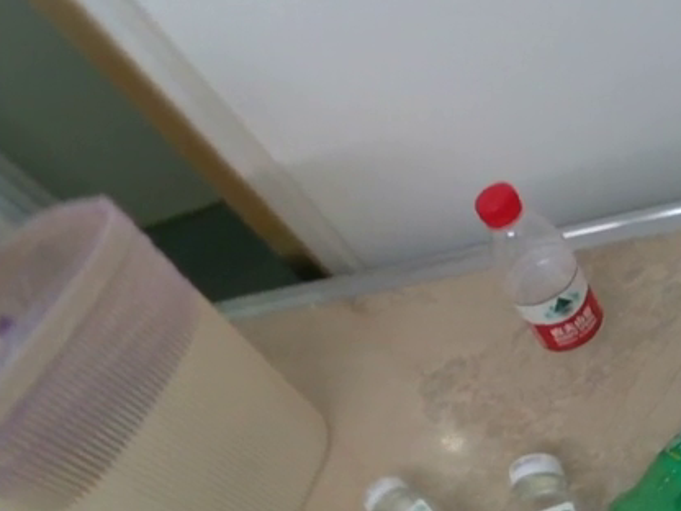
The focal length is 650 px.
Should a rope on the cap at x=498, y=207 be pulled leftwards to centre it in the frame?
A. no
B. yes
B.
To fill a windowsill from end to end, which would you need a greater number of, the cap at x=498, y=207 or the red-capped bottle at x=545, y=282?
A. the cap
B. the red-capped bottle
A.
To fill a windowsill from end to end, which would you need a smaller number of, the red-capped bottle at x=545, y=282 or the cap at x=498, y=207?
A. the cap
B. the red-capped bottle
B.
